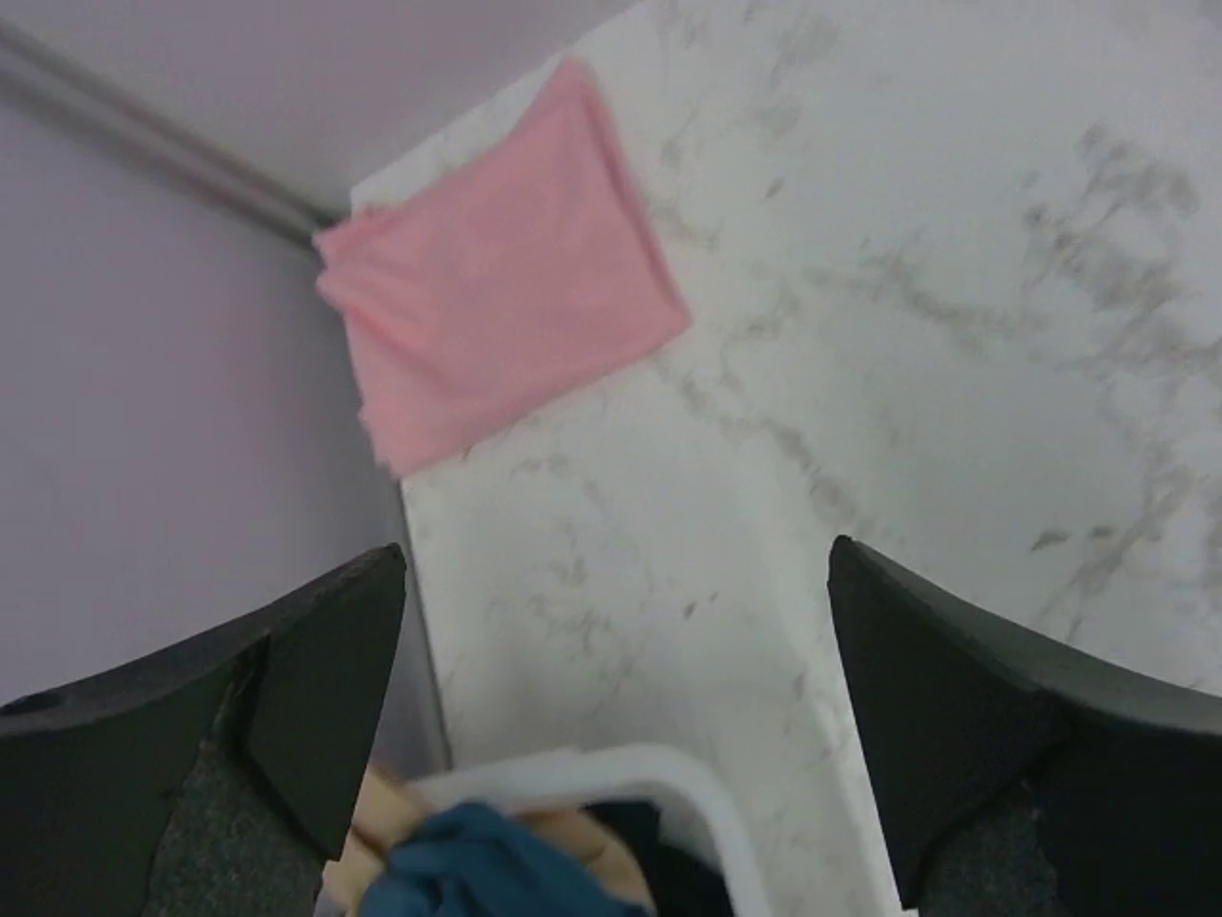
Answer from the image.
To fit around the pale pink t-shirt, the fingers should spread 21 cm.
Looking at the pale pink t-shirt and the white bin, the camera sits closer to the white bin.
